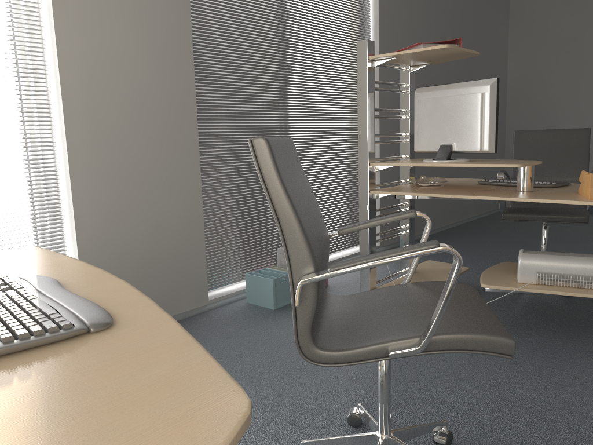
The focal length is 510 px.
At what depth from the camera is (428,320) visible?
1386 mm

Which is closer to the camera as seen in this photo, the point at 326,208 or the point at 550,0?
the point at 326,208

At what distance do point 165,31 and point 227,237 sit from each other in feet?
4.29

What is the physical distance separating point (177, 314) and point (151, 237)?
0.51 meters

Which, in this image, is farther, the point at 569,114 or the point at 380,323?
the point at 569,114

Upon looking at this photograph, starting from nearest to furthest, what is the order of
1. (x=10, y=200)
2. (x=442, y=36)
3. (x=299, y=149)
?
(x=10, y=200), (x=299, y=149), (x=442, y=36)

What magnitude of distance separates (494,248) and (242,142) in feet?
8.54

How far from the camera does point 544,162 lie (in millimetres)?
3566

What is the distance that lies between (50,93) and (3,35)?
31 centimetres

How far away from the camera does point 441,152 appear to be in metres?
2.79

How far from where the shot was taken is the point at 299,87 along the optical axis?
381cm

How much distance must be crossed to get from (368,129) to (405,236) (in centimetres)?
84

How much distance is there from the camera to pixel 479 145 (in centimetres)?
264

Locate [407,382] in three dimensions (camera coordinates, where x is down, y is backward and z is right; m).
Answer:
(0.68, -2.19, 0.47)

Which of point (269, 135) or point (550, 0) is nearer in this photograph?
point (269, 135)

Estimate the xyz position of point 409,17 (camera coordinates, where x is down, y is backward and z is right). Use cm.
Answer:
(-190, -476, 104)

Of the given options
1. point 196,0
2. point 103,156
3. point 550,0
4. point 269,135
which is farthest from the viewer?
point 550,0

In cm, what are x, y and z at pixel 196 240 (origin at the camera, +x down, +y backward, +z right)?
(11, -313, -61)

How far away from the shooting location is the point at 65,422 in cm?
58

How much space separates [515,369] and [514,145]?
1.95 metres

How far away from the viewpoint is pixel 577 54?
616cm

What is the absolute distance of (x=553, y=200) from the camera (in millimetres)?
2301

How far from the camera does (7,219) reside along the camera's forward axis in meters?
2.49
